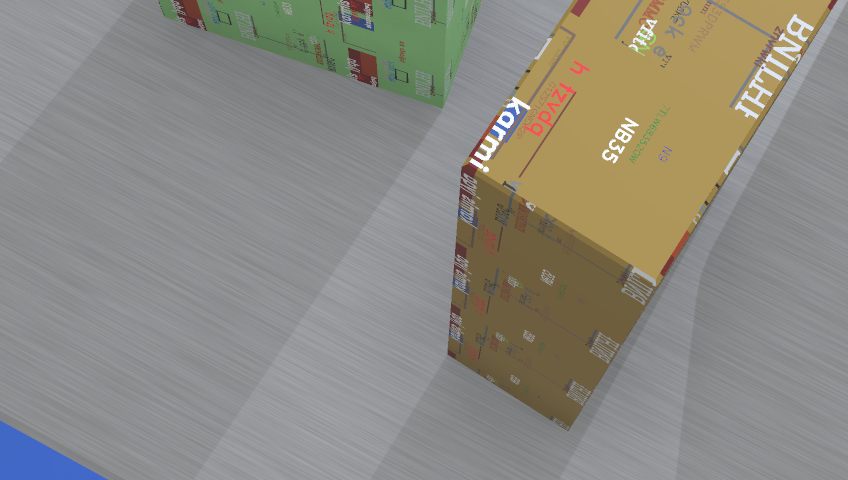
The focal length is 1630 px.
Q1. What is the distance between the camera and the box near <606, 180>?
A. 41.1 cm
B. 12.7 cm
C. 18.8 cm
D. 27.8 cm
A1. D

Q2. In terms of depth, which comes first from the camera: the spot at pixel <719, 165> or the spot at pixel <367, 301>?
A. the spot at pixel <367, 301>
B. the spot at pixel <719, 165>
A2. B

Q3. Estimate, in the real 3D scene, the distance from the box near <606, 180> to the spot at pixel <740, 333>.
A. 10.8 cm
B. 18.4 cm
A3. B

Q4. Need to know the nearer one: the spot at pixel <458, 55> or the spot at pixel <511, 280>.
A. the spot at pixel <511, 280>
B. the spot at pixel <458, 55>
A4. A

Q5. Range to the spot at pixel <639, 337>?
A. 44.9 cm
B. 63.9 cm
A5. A

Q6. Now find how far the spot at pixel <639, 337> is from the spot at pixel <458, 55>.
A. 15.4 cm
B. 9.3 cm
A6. B

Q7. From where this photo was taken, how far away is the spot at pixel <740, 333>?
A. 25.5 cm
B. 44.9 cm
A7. B

